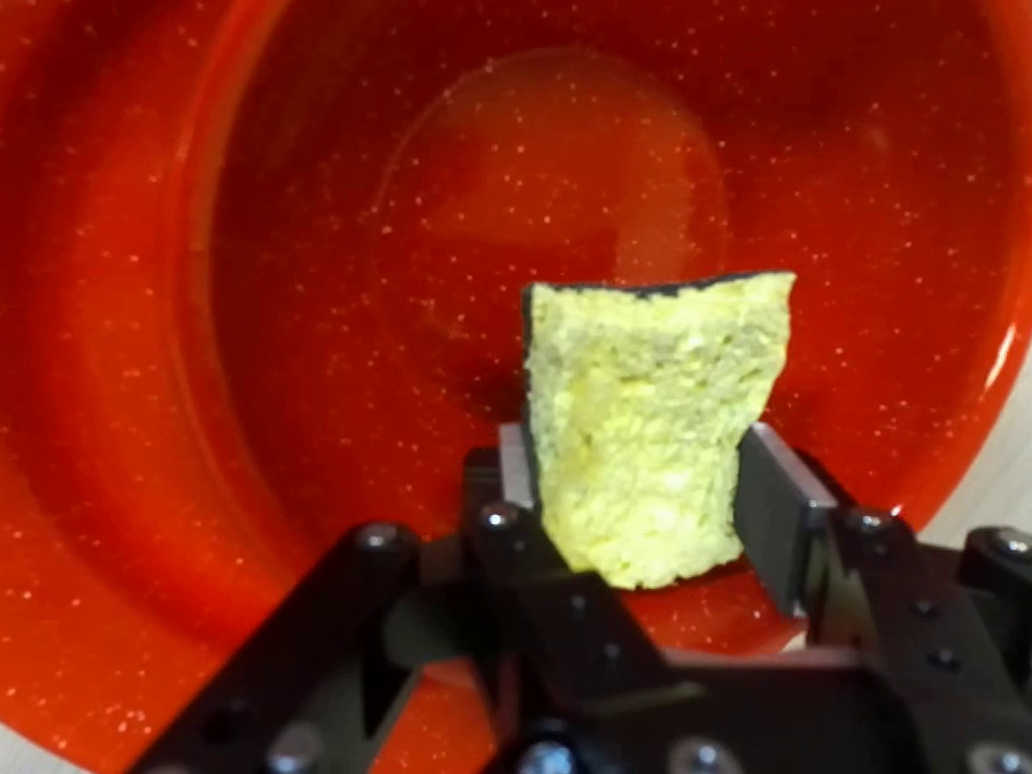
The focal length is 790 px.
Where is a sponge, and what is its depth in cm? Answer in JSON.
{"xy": [653, 358], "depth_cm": 15.1}
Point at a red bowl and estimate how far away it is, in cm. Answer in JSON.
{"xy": [185, 218], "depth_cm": 13.8}
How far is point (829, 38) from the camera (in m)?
0.165
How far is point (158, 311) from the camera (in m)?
0.173
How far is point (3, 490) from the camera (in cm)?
16.9
